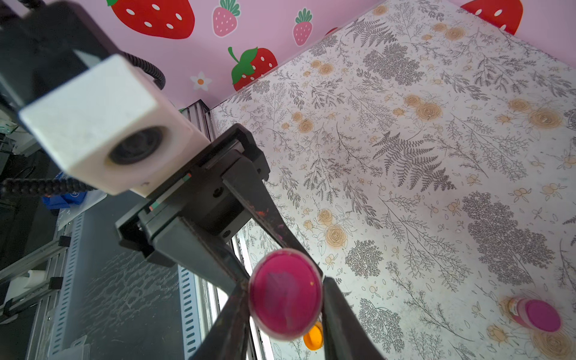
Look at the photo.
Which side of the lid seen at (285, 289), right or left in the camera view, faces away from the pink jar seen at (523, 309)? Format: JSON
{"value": "left"}
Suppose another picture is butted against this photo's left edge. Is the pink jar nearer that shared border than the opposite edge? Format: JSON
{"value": "no"}
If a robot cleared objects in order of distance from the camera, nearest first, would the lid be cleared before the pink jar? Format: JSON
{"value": "yes"}
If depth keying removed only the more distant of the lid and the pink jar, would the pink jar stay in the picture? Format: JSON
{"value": "no"}
